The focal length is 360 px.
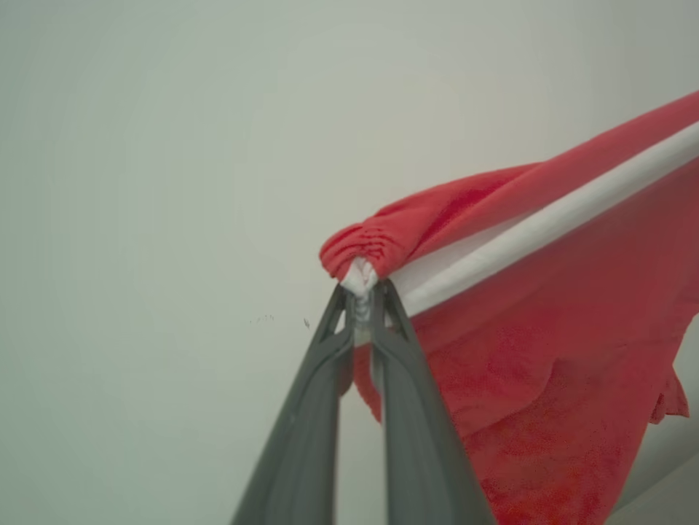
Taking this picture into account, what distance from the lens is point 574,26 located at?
1.416 ft

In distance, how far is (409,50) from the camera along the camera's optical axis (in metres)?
0.34

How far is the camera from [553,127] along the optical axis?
40.6cm

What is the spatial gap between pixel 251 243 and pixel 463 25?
31.4 cm

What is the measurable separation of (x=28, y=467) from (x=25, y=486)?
19 mm

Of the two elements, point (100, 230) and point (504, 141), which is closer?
point (100, 230)

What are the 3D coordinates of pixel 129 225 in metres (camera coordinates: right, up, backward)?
(-0.186, 0.031, -0.302)

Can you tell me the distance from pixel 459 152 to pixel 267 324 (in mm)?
258

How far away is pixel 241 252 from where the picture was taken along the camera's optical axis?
12.73 inches

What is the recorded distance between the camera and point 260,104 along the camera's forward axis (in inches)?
12.55

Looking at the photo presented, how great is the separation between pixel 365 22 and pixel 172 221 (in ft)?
0.84

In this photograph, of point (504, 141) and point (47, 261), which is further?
point (504, 141)

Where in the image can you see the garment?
[568,306]

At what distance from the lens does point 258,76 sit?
32.2 centimetres

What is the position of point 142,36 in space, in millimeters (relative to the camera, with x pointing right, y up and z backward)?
(-196, 214, -337)

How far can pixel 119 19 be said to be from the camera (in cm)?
33.8

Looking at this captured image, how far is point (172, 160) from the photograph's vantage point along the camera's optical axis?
0.31 m
